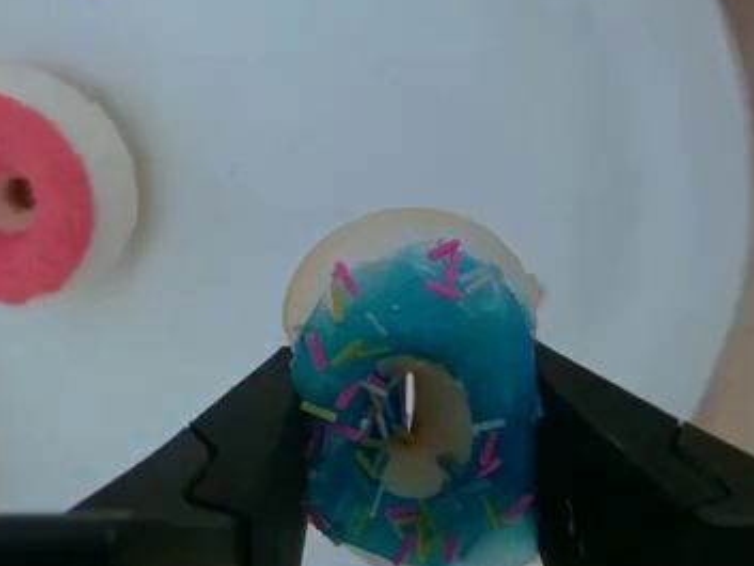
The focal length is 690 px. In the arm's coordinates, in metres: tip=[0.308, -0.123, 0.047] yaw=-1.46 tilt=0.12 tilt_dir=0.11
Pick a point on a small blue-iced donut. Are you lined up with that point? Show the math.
Small blue-iced donut: at (417, 417)
Where the gripper would land: (402, 357)
Gap right in the image ~ 0.000 m
Gap up in the image ~ 0.001 m
Image right, in the arm's axes = (cos(yaw), sin(yaw)) = (cos(-1.46), sin(-1.46)) = (0.111, -0.994)
Image up, in the arm's axes = (-sin(yaw), cos(yaw)) = (0.994, 0.111)
Move = gap right * image right + gap up * image up = 0.000 * (0.111, -0.994) + 0.001 * (0.994, 0.111) = (0.001, 0.000) m
Target = tip + move = (0.308, -0.123) + (0.001, 0.000) = (0.309, -0.123) m
Length of the move = sqrt(0.001**2 + 0.000**2) = 0.001 m
Lined up (within 0.02 m)? 0.001 < 0.02, so yes
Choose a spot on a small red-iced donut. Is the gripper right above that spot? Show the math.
Small red-iced donut: at (16, 191)
Where the gripper would land: (402, 357)
Gap right in the image ~ -0.077 m
Gap up in the image ~ 0.022 m
Image right, in the arm's axes = (cos(yaw), sin(yaw)) = (cos(-1.46), sin(-1.46)) = (0.111, -0.994)
Image up, in the arm's axes = (-sin(yaw), cos(yaw)) = (0.994, 0.111)
Move = gap right * image right + gap up * image up = -0.077 * (0.111, -0.994) + 0.022 * (0.994, 0.111) = (0.013, 0.079) m
Target = tip + move = (0.308, -0.123) + (0.013, 0.079) = (0.321, -0.044) m
Length of the move = sqrt(0.013**2 + 0.079**2) = 0.080 m
Lined up (within 0.02 m)? 0.080 >= 0.02, so no
